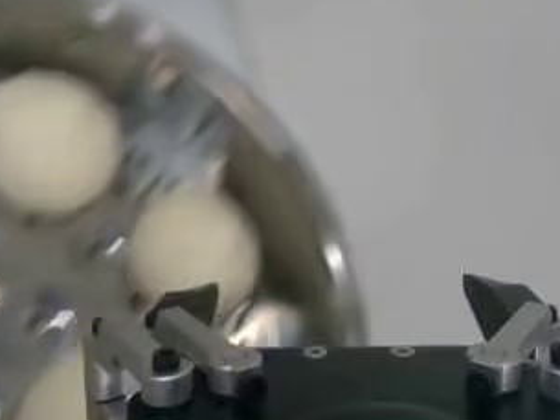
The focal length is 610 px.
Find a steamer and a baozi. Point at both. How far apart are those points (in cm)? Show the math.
Steamer: pixel (278, 200), depth ≈ 37.2 cm
Baozi: pixel (43, 140), depth ≈ 29.7 cm
Offset across the image ≈ 11.6 cm
Depth offset = 37.2 − 29.7 = 7.5 cm
Total distance = √(offset across the image² + depth offset²) = √(11.6² + 7.5²) = 13.8 cm
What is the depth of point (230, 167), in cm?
38.0
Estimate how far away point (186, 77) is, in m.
0.360
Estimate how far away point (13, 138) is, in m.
0.292
